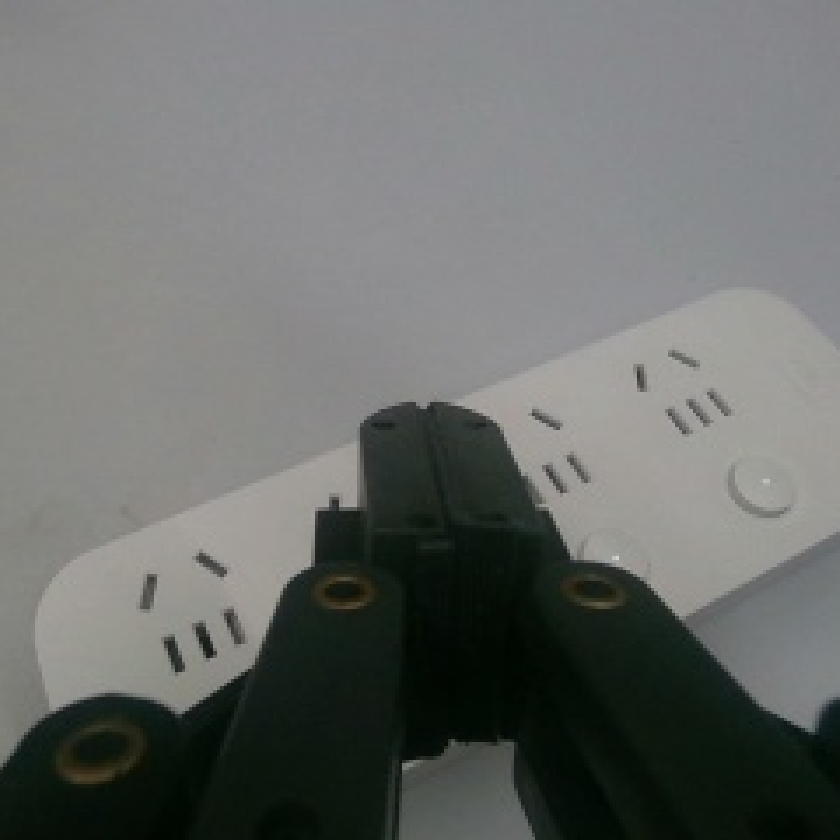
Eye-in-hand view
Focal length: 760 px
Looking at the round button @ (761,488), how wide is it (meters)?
0.015 meters
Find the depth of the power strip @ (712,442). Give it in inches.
7.0 inches
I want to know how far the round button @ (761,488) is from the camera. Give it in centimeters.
17.1 centimeters
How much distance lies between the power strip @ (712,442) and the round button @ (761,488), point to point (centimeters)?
1.5 centimeters
